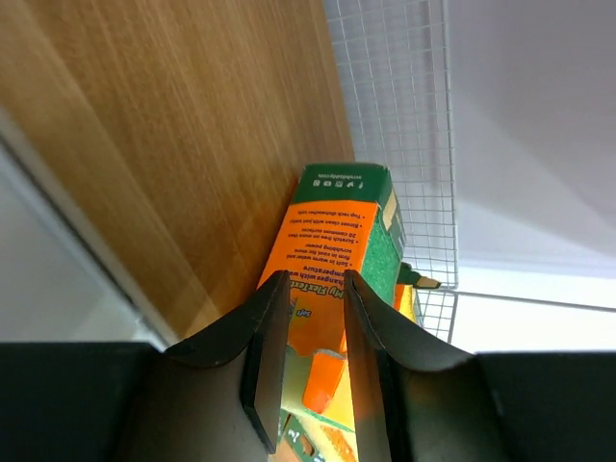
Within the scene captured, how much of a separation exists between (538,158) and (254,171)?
20.6cm

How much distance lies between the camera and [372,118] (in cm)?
26.8

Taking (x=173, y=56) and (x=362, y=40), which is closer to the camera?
(x=173, y=56)

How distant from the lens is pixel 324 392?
13.7 centimetres

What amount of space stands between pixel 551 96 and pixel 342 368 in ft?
0.693

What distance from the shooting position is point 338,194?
18.0cm

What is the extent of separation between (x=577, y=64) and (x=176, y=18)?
0.719 ft

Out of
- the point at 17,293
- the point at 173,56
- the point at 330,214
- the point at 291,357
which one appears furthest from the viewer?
the point at 330,214

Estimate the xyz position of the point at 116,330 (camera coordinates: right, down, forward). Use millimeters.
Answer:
(-58, 30, 111)

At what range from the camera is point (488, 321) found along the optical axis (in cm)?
38.9

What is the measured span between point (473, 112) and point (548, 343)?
269 millimetres

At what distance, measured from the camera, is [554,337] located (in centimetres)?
37.1

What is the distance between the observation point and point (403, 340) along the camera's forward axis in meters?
0.079

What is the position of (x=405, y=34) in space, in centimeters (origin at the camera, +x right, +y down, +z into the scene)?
(5.7, -12.0, 22.7)

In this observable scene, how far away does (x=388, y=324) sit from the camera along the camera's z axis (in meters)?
0.090

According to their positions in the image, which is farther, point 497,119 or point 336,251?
point 497,119

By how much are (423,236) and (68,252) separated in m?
0.277

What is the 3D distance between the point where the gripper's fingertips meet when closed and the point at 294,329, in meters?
0.022

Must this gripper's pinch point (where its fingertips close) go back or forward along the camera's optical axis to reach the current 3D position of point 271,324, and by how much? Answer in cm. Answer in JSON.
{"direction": "back", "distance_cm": 5.5}

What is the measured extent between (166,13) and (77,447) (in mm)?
124

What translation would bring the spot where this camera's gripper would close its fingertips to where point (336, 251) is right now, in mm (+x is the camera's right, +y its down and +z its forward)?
(9, -10, 15)

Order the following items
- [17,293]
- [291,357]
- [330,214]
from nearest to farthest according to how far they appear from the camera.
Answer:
[17,293]
[291,357]
[330,214]

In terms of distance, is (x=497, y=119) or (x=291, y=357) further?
(x=497, y=119)

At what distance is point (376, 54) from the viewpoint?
9.41 inches

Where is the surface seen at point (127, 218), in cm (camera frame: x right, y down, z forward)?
(-5.3, -0.4, 10.7)

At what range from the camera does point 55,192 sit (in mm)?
92

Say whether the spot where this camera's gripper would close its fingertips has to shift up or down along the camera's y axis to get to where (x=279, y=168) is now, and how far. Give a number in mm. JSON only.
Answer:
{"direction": "up", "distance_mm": 49}
